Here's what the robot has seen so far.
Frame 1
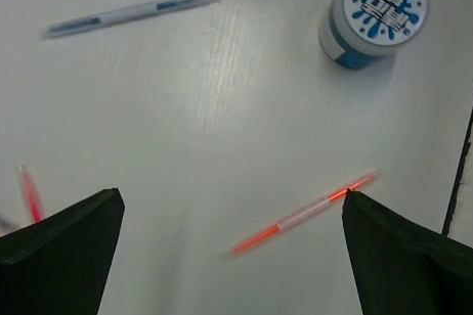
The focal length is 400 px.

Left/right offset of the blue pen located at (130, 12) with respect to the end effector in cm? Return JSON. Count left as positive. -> {"left_cm": 8.9}
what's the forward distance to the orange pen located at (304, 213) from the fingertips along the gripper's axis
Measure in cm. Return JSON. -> {"answer_cm": 9.7}
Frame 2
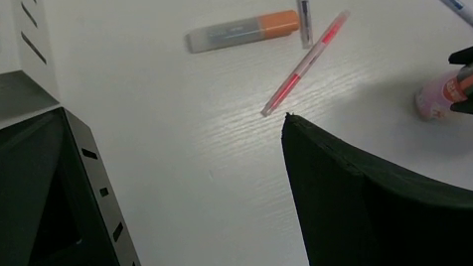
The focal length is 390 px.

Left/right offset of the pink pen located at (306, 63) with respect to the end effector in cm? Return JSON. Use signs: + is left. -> {"left_cm": -13.7}
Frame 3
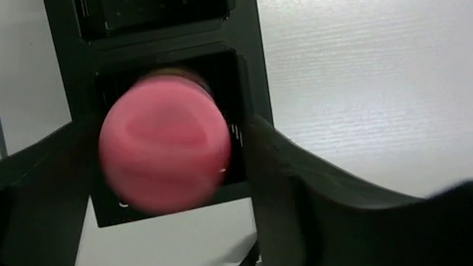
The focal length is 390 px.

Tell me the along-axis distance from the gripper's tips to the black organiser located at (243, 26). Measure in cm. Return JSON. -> {"answer_cm": 6.6}
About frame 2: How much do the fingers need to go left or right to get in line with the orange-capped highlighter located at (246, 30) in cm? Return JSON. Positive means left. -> {"left_cm": -7.3}
